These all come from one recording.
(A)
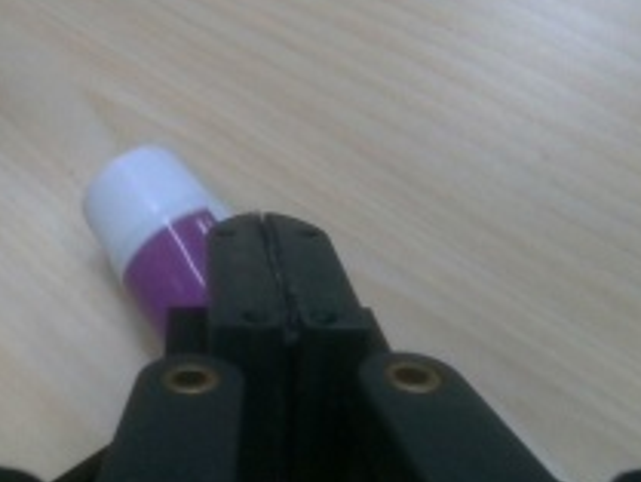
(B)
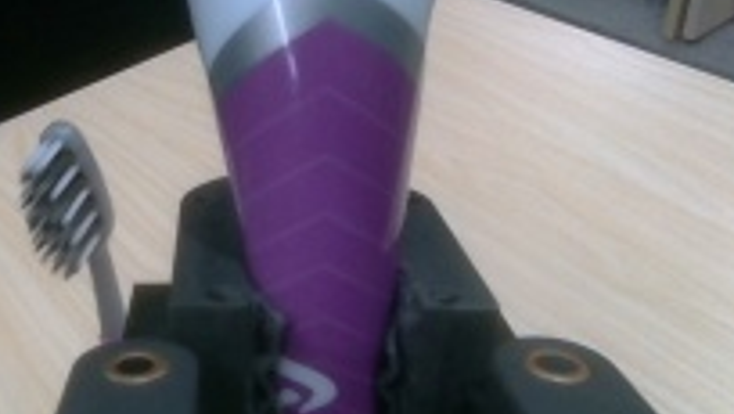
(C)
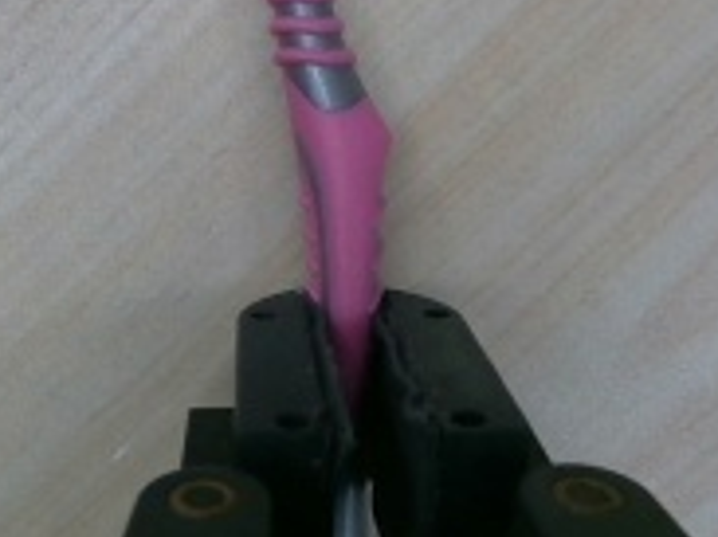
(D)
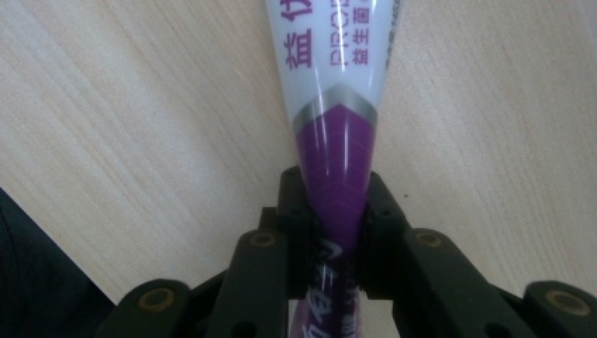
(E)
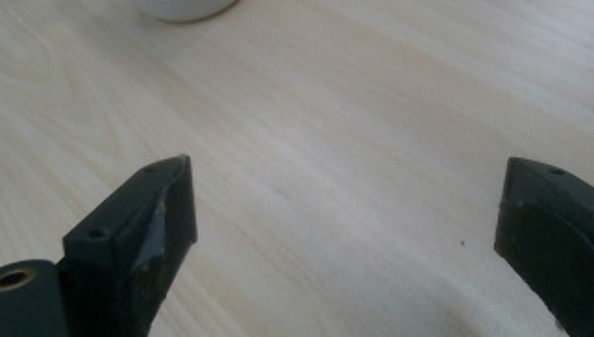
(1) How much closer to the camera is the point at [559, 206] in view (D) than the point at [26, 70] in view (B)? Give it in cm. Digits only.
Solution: 46.0
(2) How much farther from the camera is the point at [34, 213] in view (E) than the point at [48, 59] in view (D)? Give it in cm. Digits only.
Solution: 7.5
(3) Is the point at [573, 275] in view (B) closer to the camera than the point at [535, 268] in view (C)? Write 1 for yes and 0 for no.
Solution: 0
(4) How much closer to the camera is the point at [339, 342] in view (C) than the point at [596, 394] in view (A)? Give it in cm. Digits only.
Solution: 7.2
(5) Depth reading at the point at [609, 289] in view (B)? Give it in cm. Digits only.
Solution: 36.9
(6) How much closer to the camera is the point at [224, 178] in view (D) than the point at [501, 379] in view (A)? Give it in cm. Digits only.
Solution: 4.9
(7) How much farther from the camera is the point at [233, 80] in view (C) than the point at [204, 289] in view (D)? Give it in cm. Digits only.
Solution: 4.2
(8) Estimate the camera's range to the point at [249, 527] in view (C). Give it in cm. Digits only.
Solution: 6.6
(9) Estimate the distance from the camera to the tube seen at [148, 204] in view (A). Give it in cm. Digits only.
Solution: 14.3
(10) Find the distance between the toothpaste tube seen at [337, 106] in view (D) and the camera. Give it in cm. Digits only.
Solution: 6.6
